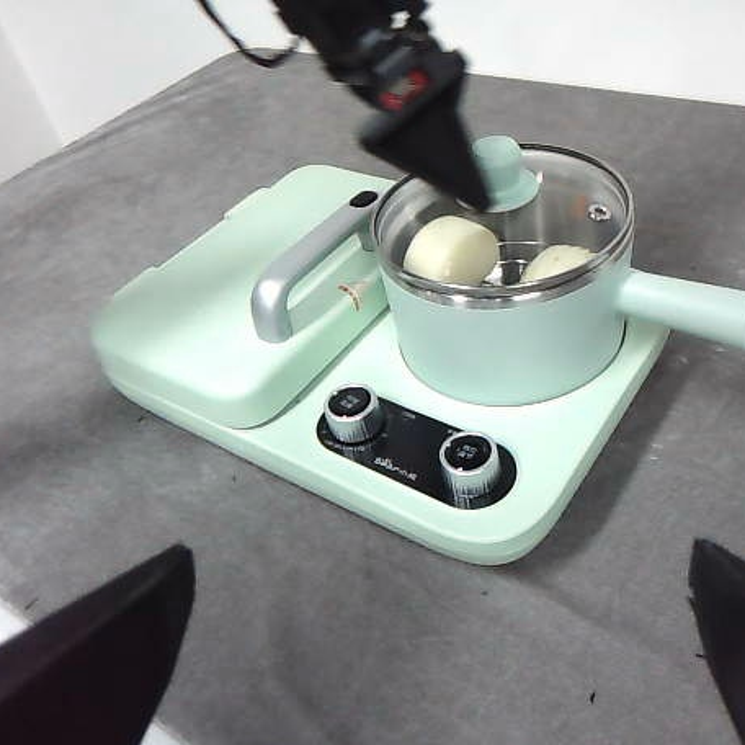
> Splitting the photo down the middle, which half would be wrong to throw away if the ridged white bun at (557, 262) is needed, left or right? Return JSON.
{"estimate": "right"}
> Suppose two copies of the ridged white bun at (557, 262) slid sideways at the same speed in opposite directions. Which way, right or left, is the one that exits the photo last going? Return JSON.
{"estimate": "left"}
